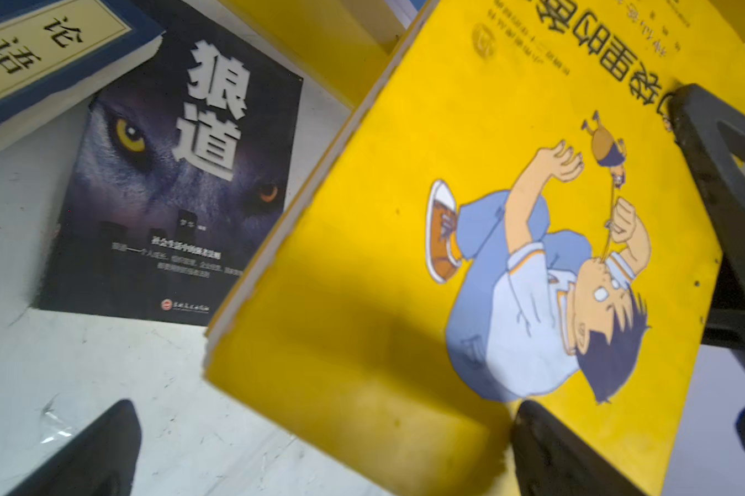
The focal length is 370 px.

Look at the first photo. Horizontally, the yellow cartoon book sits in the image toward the right.
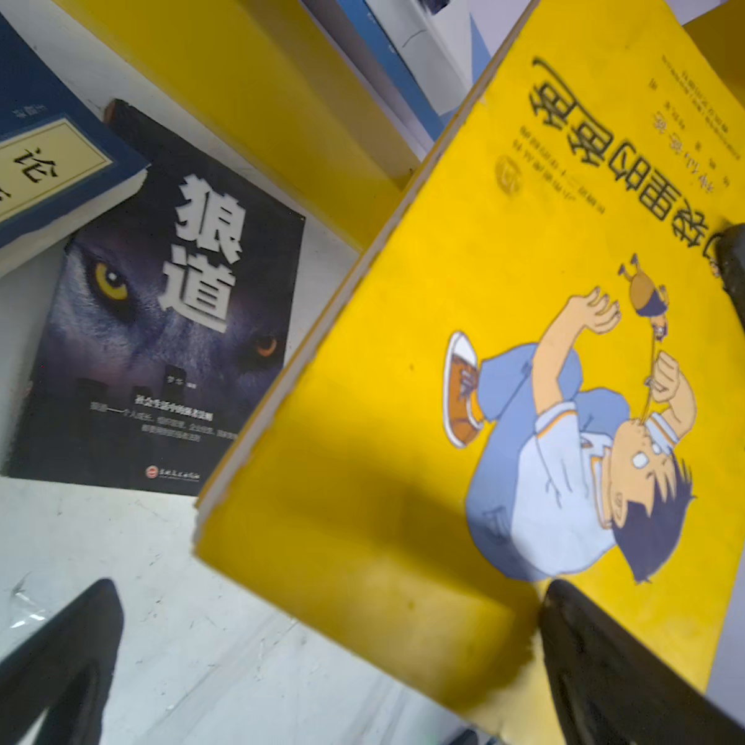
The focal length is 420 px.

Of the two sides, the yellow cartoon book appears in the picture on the right.
